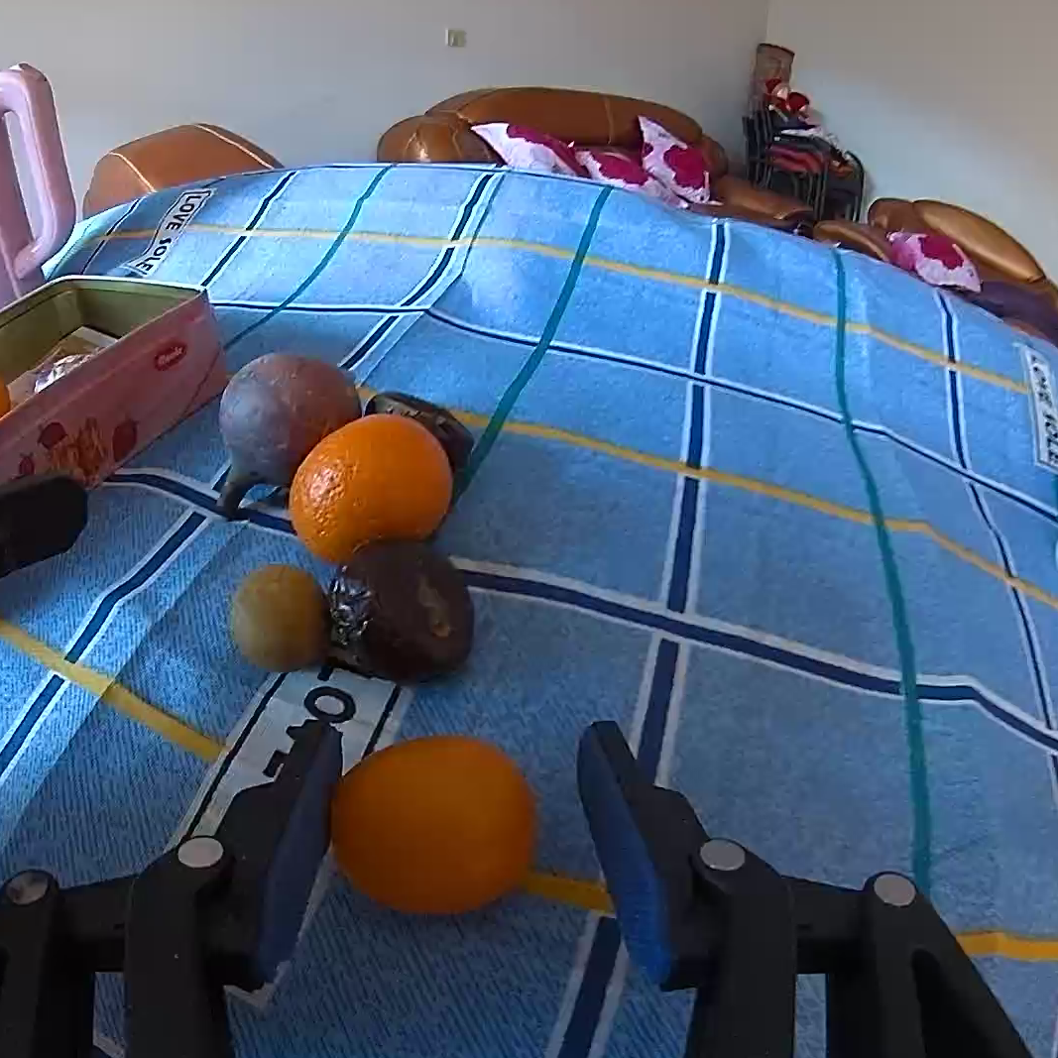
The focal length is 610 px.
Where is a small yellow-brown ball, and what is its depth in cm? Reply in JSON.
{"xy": [280, 616], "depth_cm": 14.0}
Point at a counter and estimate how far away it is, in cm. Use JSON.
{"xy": [746, 510], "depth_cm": 19.5}
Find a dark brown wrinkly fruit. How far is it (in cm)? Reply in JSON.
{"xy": [409, 609], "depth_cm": 13.5}
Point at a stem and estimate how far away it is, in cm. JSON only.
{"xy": [234, 489], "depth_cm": 18.7}
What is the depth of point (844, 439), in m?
0.230
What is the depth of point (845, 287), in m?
0.271
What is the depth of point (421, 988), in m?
0.099
